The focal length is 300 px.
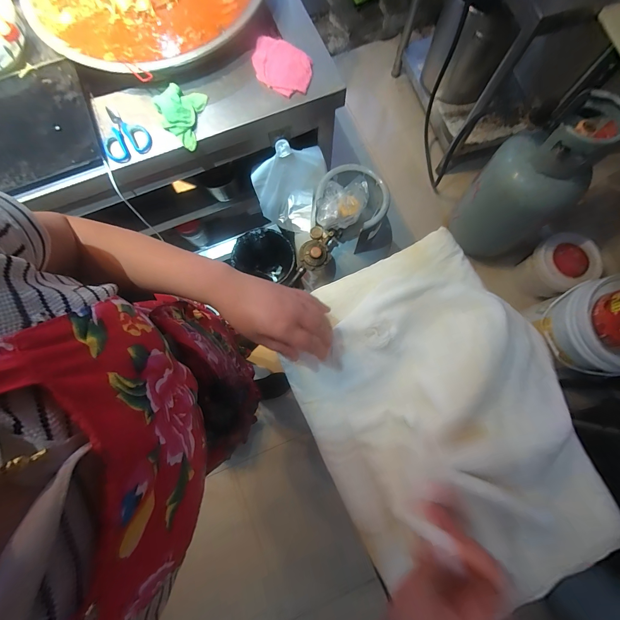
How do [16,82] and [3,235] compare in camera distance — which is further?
[16,82]

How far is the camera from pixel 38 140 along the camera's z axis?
640mm

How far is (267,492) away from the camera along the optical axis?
4.364ft

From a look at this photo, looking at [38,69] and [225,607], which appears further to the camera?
[225,607]

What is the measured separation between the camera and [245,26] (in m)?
0.70

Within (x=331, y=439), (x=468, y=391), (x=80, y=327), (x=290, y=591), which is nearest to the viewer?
(x=80, y=327)

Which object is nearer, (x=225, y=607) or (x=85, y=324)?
(x=85, y=324)

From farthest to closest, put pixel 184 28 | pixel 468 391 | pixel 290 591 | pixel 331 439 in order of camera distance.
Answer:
pixel 290 591, pixel 184 28, pixel 331 439, pixel 468 391

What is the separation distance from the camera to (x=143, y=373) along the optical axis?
243mm

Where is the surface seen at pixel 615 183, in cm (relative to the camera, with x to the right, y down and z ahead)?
(128.2, -53.1, 125.0)

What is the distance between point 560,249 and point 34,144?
5.637 feet

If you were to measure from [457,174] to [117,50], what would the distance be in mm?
1482

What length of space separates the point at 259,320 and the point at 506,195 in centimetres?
117.1

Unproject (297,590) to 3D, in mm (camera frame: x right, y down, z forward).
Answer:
(-54, 1176, 1249)

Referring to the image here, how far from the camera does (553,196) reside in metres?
0.99

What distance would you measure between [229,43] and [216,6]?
96 millimetres

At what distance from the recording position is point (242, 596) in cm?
128.9

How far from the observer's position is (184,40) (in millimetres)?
677

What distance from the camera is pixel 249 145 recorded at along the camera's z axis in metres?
0.75

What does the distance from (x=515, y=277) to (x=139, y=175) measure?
1.52 m

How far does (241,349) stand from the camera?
807 millimetres

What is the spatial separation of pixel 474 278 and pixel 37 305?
0.54 metres

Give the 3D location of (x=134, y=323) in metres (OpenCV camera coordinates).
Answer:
(-0.154, 0.012, 0.261)
